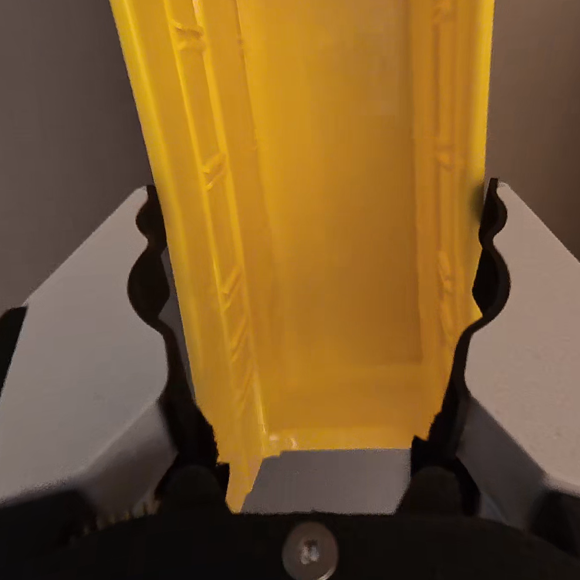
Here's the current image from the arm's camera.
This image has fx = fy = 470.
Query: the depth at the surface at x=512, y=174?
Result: 22.5 cm
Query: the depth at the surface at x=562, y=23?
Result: 18.7 cm
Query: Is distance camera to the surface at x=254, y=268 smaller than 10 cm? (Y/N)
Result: N
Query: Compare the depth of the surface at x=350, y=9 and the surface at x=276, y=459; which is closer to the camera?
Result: The surface at x=350, y=9
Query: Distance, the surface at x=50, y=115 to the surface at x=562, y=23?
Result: 26.2 cm
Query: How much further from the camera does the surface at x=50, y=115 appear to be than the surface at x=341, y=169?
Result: 3.8 cm
